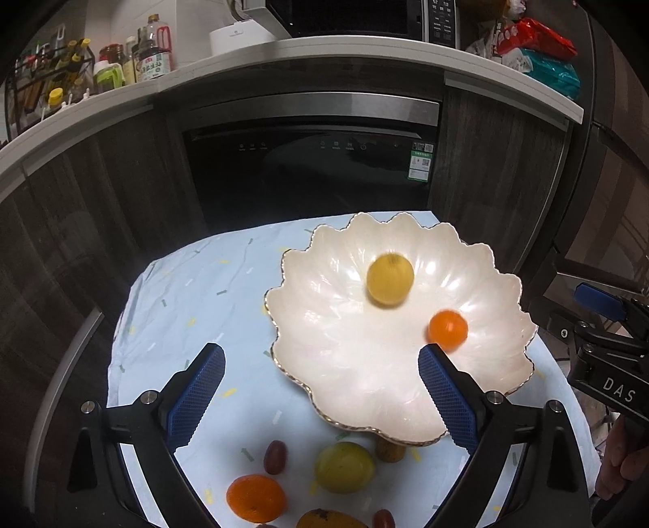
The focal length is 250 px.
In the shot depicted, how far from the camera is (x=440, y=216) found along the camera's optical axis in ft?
1.665

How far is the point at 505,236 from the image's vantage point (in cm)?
48.7

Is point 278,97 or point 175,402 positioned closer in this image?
point 175,402

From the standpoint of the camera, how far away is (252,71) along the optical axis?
35.6 cm

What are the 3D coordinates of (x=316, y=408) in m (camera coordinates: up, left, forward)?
(-0.090, 0.003, 0.153)

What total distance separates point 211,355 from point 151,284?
1.052 feet

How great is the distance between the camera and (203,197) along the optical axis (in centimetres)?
60.6

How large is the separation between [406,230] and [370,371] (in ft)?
0.630

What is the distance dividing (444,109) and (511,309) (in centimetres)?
37.1

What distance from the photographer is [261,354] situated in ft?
0.832

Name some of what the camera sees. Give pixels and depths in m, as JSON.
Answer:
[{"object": "blurred yellow lemon", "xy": [390, 284], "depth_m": 0.261}, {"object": "cloth", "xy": [195, 292], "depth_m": 0.316}, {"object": "scalloped white bowl", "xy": [325, 292], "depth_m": 0.290}]

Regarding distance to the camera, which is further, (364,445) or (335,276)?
(335,276)

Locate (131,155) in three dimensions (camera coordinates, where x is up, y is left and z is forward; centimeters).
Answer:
(26.8, 42.1, 38.2)

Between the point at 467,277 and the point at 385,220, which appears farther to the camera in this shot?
the point at 385,220

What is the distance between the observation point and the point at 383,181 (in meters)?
0.487

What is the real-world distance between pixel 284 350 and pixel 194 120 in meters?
0.562

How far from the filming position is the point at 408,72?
0.313 meters

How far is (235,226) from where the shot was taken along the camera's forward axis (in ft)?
2.166
